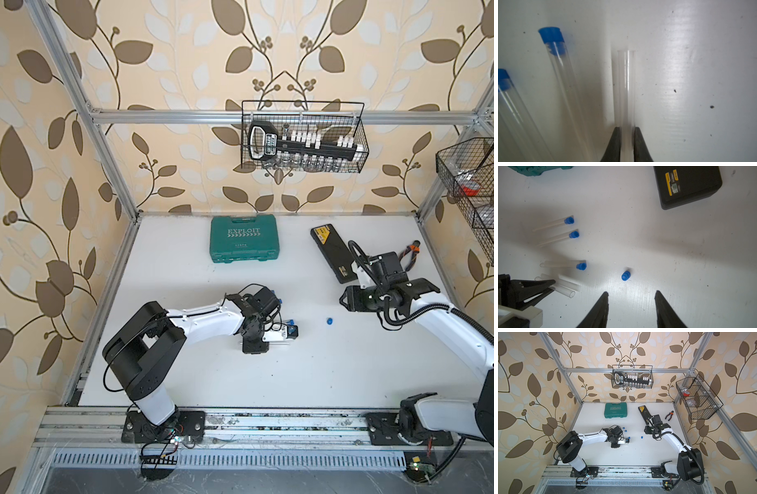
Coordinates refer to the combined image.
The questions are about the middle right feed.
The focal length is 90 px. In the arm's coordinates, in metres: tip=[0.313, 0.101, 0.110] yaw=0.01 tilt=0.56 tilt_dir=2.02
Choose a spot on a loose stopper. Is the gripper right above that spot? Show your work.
Loose stopper: at (625, 276)
Where the gripper would land: (642, 272)
Offset right in the picture ≈ -0.033 m
Offset up in the picture ≈ -0.005 m
Picture right, in the arm's axes = (cos(yaw), sin(yaw)) = (cos(0.01), sin(0.01)) = (1.000, 0.010)
Picture up, in the arm's axes = (-sin(yaw), cos(yaw)) = (-0.010, 1.000)
Move = offset right × picture right + offset up × picture up = -0.033 × (1.000, 0.010) + (-0.005) × (-0.010, 1.000) = (-0.033, -0.005) m
New position = tip + move = (0.313, 0.101) + (-0.033, -0.005) = (0.280, 0.096) m
Distance to move = √((-0.033)² + (-0.005)²) = 0.033 m
Lined up (within 0.02 m)? 0.033 ≥ 0.02, so no
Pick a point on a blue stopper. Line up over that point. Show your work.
Blue stopper: at (581, 266)
Where the gripper would land: (642, 272)
Offset right in the picture ≈ -0.150 m
Offset up in the picture ≈ 0.006 m
Picture right, in the arm's axes = (cos(yaw), sin(yaw)) = (cos(0.01), sin(0.01)) = (1.000, 0.010)
Picture up, in the arm's axes = (-sin(yaw), cos(yaw)) = (-0.010, 1.000)
Move = offset right × picture right + offset up × picture up = -0.150 × (1.000, 0.010) + 0.006 × (-0.010, 1.000) = (-0.150, 0.005) m
New position = tip + move = (0.313, 0.101) + (-0.150, 0.005) = (0.163, 0.106) m
Distance to move = √((-0.150)² + 0.005²) = 0.150 m
Lined up to begin with (within 0.02 m)? 0.150 ≥ 0.02, so no
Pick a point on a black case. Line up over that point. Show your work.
Black case: at (691, 185)
Where the gripper would land: (642, 272)
Offset right in the picture ≈ 0.083 m
Offset up in the picture ≈ 0.144 m
Picture right, in the arm's axes = (cos(yaw), sin(yaw)) = (cos(0.01), sin(0.01)) = (1.000, 0.010)
Picture up, in the arm's axes = (-sin(yaw), cos(yaw)) = (-0.010, 1.000)
Move = offset right × picture right + offset up × picture up = 0.083 × (1.000, 0.010) + 0.144 × (-0.010, 1.000) = (0.082, 0.145) m
New position = tip + move = (0.313, 0.101) + (0.082, 0.145) = (0.395, 0.246) m
Distance to move = √(0.082² + 0.145²) = 0.167 m
Lined up to begin with (within 0.02 m)? 0.167 ≥ 0.02, so no
